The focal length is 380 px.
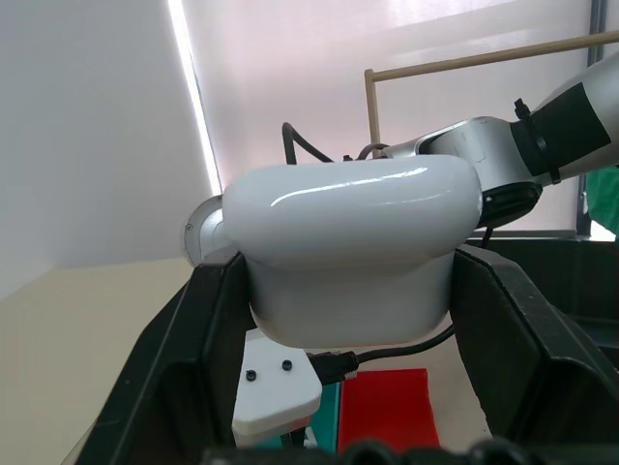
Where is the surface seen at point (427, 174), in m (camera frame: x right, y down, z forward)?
(0.023, -0.012, 0.077)

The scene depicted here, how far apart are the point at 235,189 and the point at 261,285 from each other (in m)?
0.024

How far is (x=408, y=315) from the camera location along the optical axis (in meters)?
0.093

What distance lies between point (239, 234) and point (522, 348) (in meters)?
0.056

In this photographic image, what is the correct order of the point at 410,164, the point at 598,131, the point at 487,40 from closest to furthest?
1. the point at 410,164
2. the point at 598,131
3. the point at 487,40

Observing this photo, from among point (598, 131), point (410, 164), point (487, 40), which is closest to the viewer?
point (410, 164)

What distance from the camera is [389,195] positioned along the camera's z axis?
0.248 feet

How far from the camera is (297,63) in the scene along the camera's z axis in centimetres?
96.5

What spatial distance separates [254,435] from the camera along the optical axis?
0.568ft

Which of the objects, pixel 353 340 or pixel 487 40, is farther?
pixel 487 40

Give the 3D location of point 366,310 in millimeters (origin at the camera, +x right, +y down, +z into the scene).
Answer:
(14, 19, 93)

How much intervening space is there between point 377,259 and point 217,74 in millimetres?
1069

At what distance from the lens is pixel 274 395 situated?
0.180 m

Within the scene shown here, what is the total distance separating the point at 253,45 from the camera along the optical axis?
38.34 inches

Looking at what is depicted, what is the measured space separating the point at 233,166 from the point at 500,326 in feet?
3.565

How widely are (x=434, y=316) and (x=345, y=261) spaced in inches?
1.18

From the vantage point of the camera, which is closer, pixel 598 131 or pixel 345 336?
pixel 345 336

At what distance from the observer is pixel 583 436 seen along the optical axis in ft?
0.198

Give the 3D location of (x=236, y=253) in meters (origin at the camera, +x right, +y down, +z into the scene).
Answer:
(-0.018, 0.005, 0.092)

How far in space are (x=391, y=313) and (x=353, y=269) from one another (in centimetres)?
1.5

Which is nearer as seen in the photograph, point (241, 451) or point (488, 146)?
point (241, 451)

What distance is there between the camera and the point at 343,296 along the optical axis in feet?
0.302

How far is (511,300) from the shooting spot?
69mm
